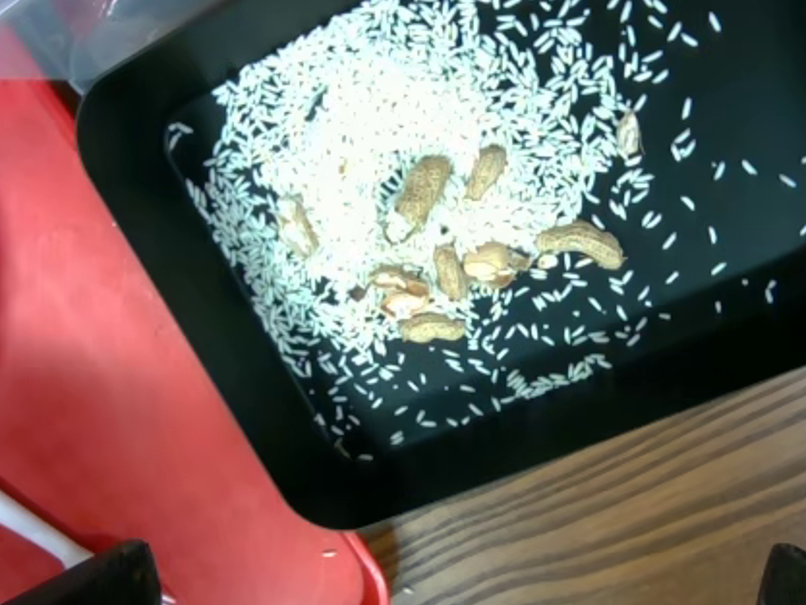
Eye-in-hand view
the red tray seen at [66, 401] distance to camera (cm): 28.6
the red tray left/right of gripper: left
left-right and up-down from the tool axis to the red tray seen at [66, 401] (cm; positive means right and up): (-18.1, -7.2)
